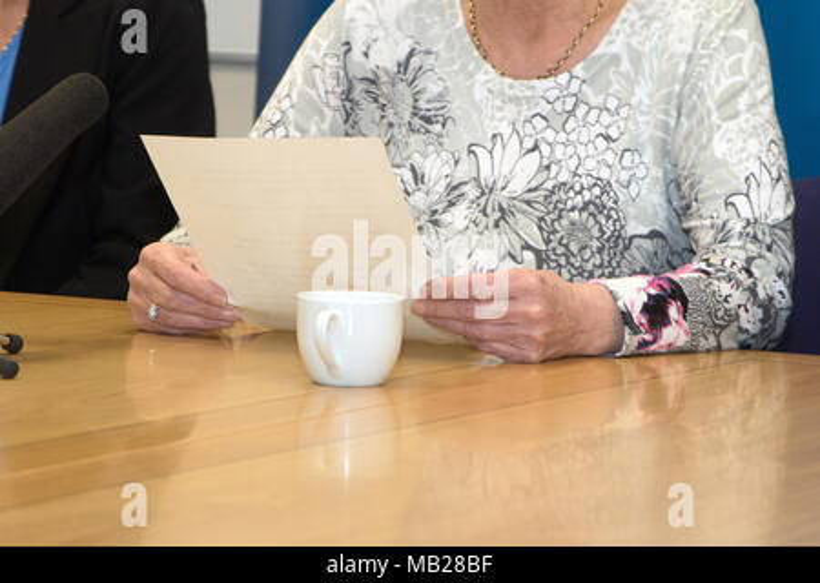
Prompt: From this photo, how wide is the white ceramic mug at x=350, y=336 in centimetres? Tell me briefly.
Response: The span of the white ceramic mug at x=350, y=336 from edge to edge is 8 cm.

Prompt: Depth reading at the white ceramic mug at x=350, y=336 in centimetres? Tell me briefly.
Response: Along the camera's viewing axis, the white ceramic mug at x=350, y=336 is 138 cm out.

